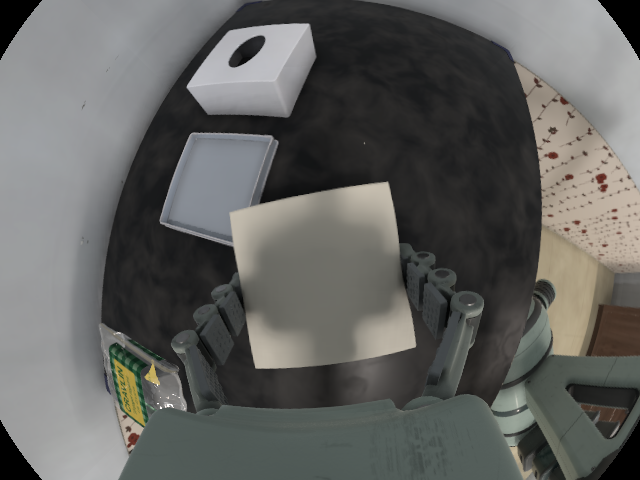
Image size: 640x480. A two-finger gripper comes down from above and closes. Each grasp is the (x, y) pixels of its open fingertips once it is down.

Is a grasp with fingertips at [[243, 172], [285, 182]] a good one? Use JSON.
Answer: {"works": true}

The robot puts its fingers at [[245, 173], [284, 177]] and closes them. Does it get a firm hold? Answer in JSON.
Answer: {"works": true}

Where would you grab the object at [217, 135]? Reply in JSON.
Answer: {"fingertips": [[247, 173], [285, 166]]}

